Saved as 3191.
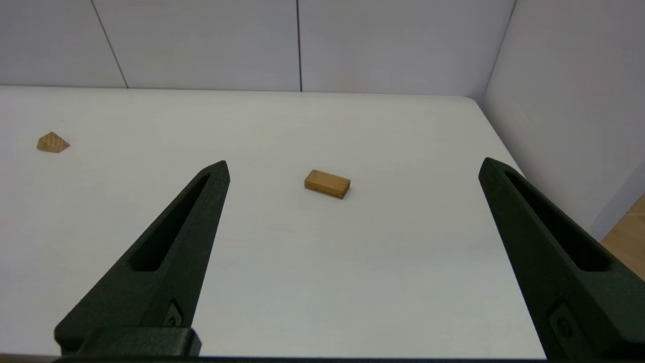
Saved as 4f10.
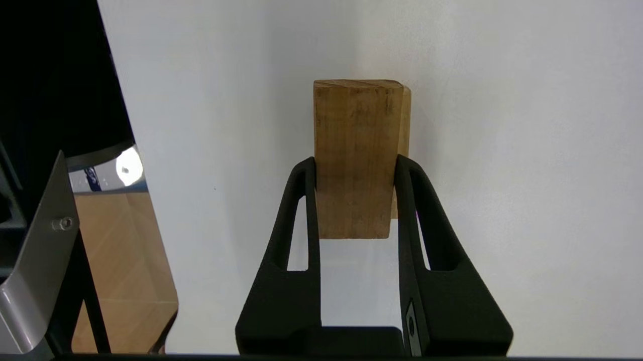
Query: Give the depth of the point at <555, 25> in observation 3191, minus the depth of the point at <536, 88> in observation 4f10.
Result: 29.5 cm.
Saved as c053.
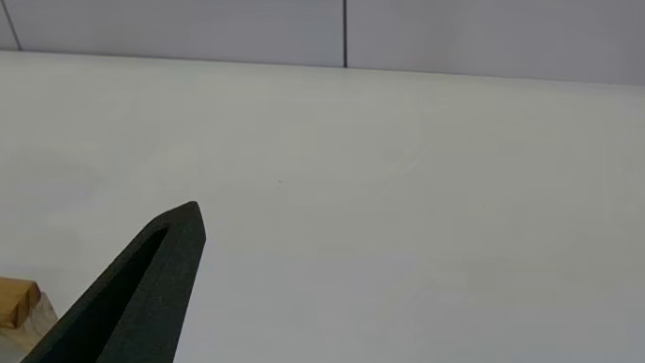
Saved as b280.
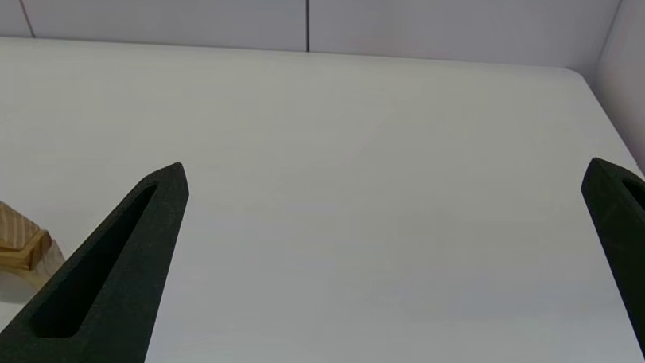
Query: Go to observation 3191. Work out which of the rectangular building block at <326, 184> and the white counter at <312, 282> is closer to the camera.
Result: The white counter.
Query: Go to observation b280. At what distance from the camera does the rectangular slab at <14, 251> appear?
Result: 36.6 cm.
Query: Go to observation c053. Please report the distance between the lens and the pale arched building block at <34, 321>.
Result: 38.1 cm.
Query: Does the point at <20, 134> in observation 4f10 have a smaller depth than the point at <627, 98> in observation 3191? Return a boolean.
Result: True
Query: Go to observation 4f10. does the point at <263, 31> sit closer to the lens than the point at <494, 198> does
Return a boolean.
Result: True
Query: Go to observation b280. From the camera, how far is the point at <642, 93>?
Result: 57.1 cm.
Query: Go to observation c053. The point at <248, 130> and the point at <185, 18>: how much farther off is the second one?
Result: 10.2 cm.
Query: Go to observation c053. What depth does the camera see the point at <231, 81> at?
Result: 71.9 cm.
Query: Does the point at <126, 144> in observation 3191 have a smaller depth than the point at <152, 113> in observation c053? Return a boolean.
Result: True
